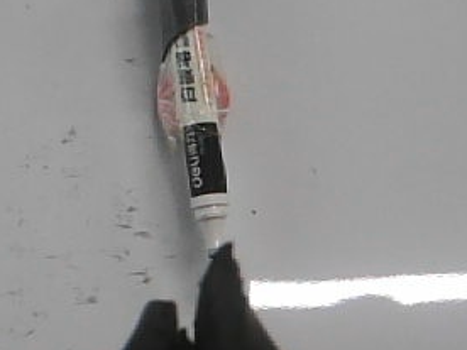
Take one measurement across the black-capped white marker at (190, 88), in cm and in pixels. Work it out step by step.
Physical size ≈ 2.9 cm
Opposite edges: (159, 90), (228, 87)
Size in pixels = √((228 - 159)² + (90 - 87)²) = 69 px
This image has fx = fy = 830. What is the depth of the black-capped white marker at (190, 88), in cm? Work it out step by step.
Depth = focal length × physical size / size in pixels = 830 × 2.9 / 69 = 34.9 cm
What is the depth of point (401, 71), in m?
0.351
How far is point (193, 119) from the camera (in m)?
0.320
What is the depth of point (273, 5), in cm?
35.6
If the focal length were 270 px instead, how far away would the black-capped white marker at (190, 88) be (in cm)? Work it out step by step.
Depth = focal length × physical size / size in pixels = 270 × 2.9 / 69 = 11.3 cm
